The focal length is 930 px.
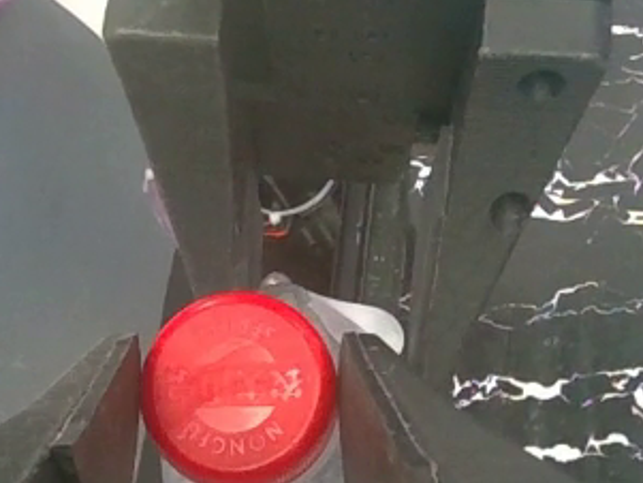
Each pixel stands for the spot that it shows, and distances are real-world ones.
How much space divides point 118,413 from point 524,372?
40.3cm

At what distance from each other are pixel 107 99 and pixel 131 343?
0.583 meters

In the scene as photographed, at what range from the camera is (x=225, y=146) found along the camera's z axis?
0.183m

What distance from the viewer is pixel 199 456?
13.9cm

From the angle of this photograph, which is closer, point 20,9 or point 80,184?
point 80,184

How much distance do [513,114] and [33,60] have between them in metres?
0.639

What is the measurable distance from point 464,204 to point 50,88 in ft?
1.945

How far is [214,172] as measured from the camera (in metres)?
0.188

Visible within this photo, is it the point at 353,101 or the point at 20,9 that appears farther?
the point at 20,9

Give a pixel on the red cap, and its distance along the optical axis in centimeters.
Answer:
[240,390], 14.1 centimeters

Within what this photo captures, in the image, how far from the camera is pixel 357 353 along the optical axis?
0.420 ft

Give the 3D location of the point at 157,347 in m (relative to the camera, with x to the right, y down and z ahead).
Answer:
(-0.026, 0.017, 0.145)

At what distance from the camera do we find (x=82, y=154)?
2.207 feet

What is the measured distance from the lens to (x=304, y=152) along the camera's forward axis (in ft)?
0.766

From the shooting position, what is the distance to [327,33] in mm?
181

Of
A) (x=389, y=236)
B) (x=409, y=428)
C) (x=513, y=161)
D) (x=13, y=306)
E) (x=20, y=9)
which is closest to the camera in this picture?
(x=409, y=428)

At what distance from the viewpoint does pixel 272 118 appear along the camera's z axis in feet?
0.710

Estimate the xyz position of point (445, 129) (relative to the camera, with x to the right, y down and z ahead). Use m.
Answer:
(0.026, -0.024, 0.203)
